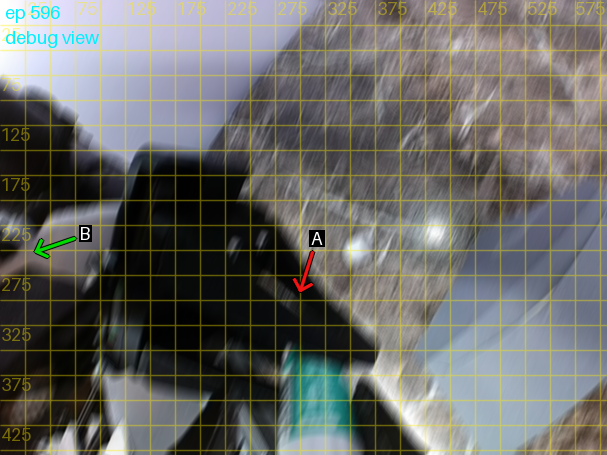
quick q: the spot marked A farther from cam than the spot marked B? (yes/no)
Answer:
Yes
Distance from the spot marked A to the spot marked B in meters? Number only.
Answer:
0.097
